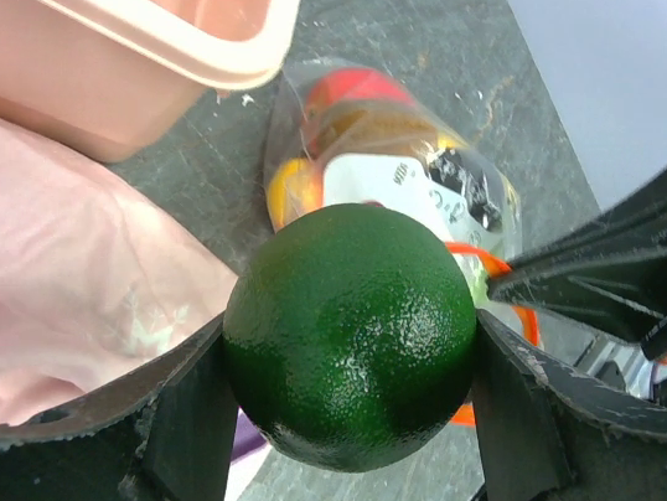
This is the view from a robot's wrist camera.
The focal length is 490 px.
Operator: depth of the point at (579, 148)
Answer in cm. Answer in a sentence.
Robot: The point at (579, 148) appears at a camera distance of 68.6 centimetres.
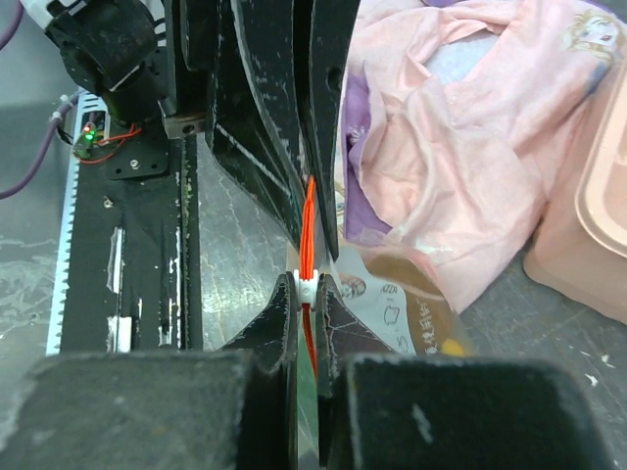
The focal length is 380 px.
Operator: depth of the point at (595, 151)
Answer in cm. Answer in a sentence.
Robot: The point at (595, 151) appears at a camera distance of 27.1 centimetres.
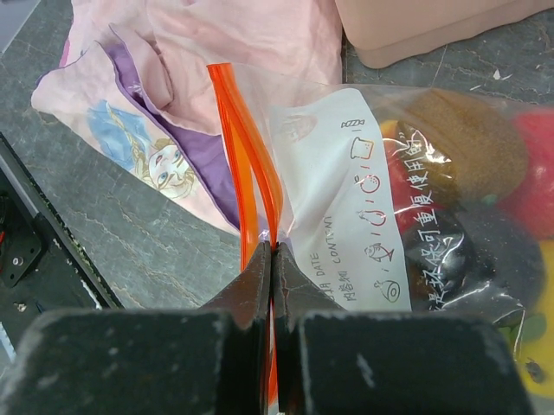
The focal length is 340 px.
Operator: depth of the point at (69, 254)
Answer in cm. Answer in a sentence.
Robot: The point at (69, 254) appears at a camera distance of 37.9 centimetres.
